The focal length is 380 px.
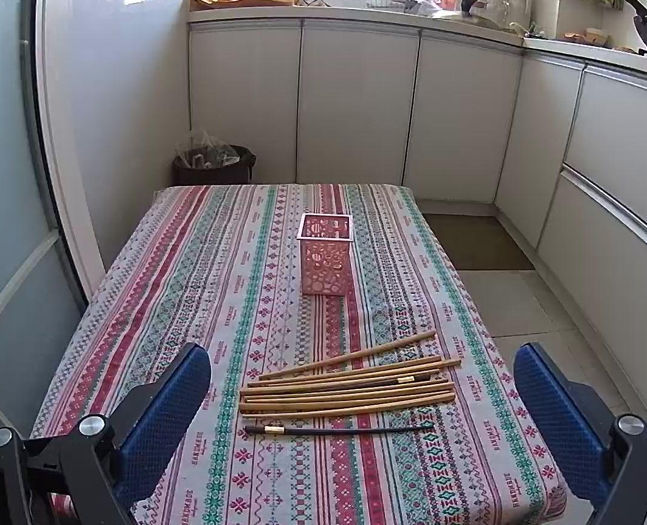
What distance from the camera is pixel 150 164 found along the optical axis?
0.966 meters

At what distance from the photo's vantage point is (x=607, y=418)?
0.064 meters

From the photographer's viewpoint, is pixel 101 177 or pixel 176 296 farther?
pixel 101 177

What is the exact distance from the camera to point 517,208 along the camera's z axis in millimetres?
1222

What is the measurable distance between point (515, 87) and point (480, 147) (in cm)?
27.6

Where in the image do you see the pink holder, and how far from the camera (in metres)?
[324,253], 0.505 metres

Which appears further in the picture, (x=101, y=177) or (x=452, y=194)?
(x=452, y=194)

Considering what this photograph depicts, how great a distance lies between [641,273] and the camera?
0.607 meters

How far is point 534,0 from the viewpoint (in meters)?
1.249

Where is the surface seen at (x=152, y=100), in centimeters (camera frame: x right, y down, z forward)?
(-49.7, -44.8, 91.5)

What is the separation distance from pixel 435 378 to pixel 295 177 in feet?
3.518

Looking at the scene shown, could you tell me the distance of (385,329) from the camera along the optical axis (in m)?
0.488

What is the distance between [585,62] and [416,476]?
1067 mm

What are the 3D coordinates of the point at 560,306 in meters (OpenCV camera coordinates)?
(0.736, 0.148, 0.996)

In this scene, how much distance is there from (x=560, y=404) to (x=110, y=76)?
926 mm

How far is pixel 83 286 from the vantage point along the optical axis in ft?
1.593

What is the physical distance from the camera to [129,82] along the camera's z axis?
76.1cm

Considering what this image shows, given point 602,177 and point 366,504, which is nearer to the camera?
point 366,504
